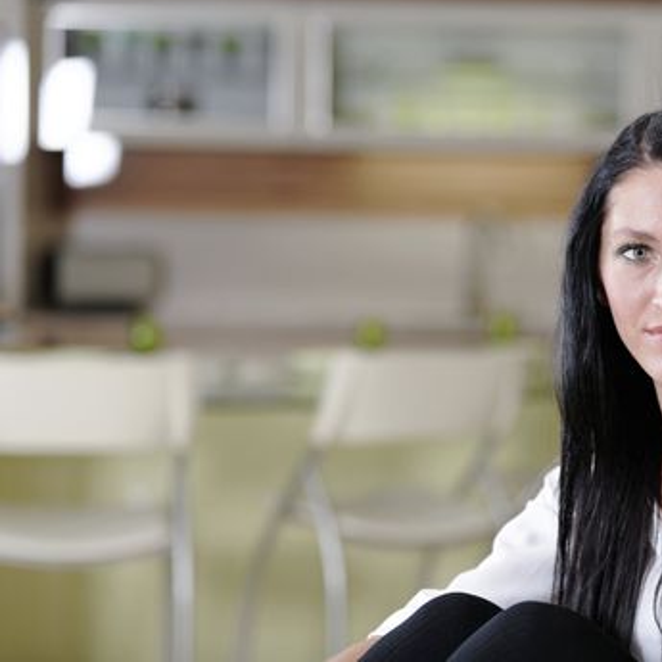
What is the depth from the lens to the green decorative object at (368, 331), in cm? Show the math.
Edges: (353, 333), (388, 333)
Real span parallel to the image plane ~ 7.8 cm
Apparent span = 388 - 353 = 35 px
Focal length ~ 2920 px
Distance = focal length * real span / apparent span = 2920 * 7.8 / 35 = 650.7 cm
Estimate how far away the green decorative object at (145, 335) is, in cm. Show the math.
Edges: (146, 313), (146, 352)
Real span parallel to the image plane ~ 8.2 cm
Apparent span = 352 - 313 = 39 px
Distance = focal length * real span / apparent span = 2920 * 8.2 / 39 = 613.9 cm
